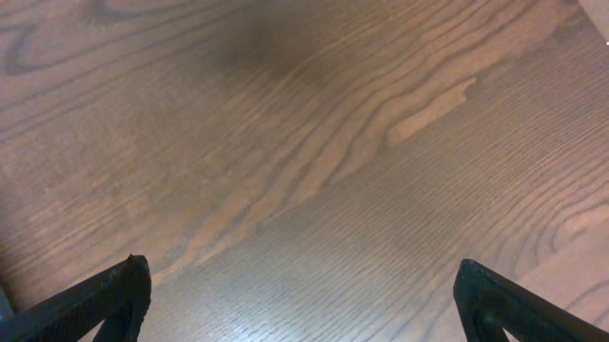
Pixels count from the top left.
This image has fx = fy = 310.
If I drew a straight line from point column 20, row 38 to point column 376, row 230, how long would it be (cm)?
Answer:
Approximately 39.7 cm.
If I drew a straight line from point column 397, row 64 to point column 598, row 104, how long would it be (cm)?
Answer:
Approximately 22.7 cm.
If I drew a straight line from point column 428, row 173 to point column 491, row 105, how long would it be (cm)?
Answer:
Approximately 10.3 cm.
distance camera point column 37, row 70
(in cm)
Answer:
Approximately 29.9 cm.
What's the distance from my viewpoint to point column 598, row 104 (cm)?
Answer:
Approximately 33.4 cm.
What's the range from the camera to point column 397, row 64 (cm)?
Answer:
Approximately 32.4 cm.
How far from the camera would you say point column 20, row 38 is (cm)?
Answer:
Approximately 30.1 cm.
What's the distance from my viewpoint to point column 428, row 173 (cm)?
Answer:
Approximately 31.4 cm.
